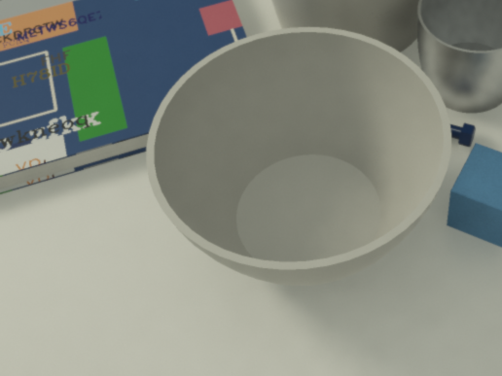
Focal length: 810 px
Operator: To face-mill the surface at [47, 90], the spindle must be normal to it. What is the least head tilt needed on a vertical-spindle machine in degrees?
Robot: 0
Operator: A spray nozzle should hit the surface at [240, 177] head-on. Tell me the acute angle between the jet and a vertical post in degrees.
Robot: 59
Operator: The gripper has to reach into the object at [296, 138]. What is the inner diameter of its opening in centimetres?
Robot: 10.8
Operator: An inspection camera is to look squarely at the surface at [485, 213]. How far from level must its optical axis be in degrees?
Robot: 0
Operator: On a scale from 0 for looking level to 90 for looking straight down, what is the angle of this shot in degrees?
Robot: 55
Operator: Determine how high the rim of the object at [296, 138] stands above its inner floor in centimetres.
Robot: 5.4
